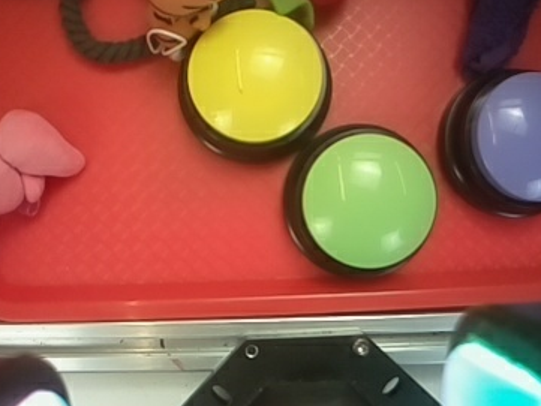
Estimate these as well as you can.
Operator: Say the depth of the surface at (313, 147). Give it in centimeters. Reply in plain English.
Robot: Approximately 26.1 centimeters.
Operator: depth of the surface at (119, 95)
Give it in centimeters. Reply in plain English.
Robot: 28.1 centimeters or so.
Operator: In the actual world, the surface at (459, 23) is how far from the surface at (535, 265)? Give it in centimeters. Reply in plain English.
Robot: Roughly 14.9 centimeters.
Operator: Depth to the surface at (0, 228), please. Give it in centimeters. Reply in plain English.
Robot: 27.3 centimeters.
